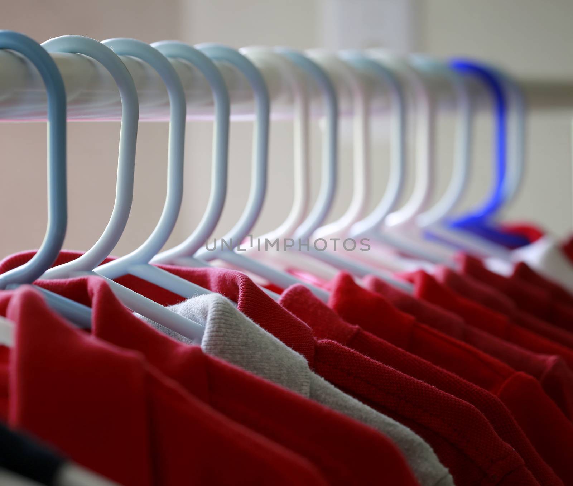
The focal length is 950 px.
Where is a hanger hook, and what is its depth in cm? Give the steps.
Pixel: (171, 154)
Opposite edges: (145, 263), (161, 53)
Apparent size = sqrt((161 - 145)^2 + (263 - 53)^2) = 211 px
Physical size: about 8.3 cm
Distance = focal length * physical size / apparent size = 950 * 8.3 / 211 = 37.4 cm
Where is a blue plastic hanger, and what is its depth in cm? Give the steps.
Pixel: (500, 184)
Opposite edges: (491, 67), (494, 241)
Apparent size = sqrt((494 - 491)^2 + (241 - 67)^2) = 174 px
Physical size: about 10.6 cm
Distance = focal length * physical size / apparent size = 950 * 10.6 / 174 = 57.9 cm
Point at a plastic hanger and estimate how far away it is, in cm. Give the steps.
Pixel: (120, 191)
Opposite edges: (93, 40), (141, 313)
Apparent size = sqrt((141 - 93)^2 + (313 - 40)^2) = 277 px
Physical size: about 10.1 cm
Distance = focal length * physical size / apparent size = 950 * 10.1 / 277 = 34.6 cm
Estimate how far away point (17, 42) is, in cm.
32.4
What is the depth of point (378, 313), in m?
0.390
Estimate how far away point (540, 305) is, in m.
0.492
